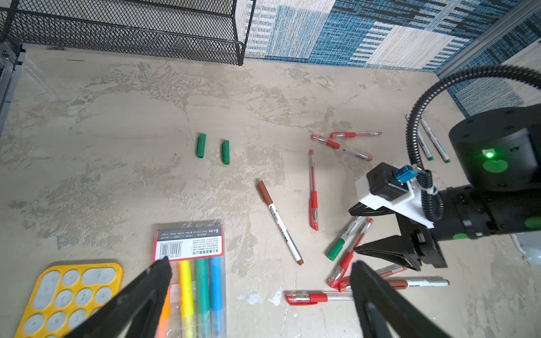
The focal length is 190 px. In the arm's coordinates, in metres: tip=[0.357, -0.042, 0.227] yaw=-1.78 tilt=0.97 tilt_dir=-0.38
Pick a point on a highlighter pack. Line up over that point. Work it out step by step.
Highlighter pack: pixel (199, 280)
Spot straight below the gripper: (227, 270)
Offset right in the picture ≈ -0.037 m
Offset up in the picture ≈ -0.011 m
Picture right, in the arm's axes = (cos(yaw), sin(yaw)) = (cos(-1.78), sin(-1.78)) = (-0.208, -0.978)
Picture up, in the arm's axes = (-sin(yaw), cos(yaw)) = (0.978, -0.208)
Move = offset right × picture right + offset up × picture up = -0.037 × (-0.208, -0.978) + (-0.011) × (0.978, -0.208) = (-0.003, 0.038) m
Goal = tip + move = (0.357, -0.042) + (-0.003, 0.038) = (0.354, -0.004) m
Length of the move = √((-0.003)² + 0.038²) = 0.038 m
Lined up to begin with (within 0.02 m)? 0.038 ≥ 0.02, so no
